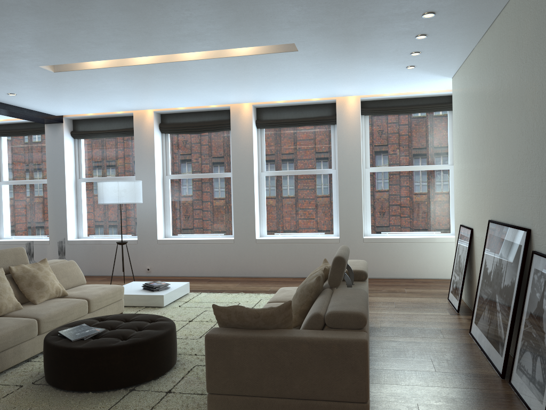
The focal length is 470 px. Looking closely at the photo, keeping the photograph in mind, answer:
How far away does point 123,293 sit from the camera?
5.80 metres

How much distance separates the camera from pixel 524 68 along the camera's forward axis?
3.59 metres

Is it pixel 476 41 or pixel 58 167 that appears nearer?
pixel 476 41

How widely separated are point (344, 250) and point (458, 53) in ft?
9.48

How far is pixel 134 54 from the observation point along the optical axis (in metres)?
5.13

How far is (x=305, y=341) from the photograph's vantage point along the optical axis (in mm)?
2817

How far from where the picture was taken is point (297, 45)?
495cm

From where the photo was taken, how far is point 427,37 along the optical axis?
190 inches

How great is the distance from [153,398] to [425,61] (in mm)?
4721

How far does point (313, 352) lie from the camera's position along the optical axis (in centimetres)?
281

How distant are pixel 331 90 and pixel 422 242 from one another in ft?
9.33

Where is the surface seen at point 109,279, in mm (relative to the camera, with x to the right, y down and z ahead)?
(-2928, 1333, 8472)

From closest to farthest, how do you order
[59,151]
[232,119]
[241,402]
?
1. [241,402]
2. [232,119]
3. [59,151]

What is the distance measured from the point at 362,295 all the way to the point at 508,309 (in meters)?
1.22

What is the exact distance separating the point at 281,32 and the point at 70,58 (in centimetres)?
242

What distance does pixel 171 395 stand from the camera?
3410 millimetres

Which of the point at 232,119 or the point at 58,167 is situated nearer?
the point at 232,119

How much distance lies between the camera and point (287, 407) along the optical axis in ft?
9.33

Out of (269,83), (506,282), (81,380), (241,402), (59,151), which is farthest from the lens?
(59,151)

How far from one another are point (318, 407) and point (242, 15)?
316cm

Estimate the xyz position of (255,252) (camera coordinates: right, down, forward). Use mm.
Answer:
(-302, 833, 8250)

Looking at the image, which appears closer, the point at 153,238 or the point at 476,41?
the point at 476,41

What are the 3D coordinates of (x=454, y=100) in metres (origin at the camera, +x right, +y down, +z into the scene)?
(2.48, -1.43, 6.46)
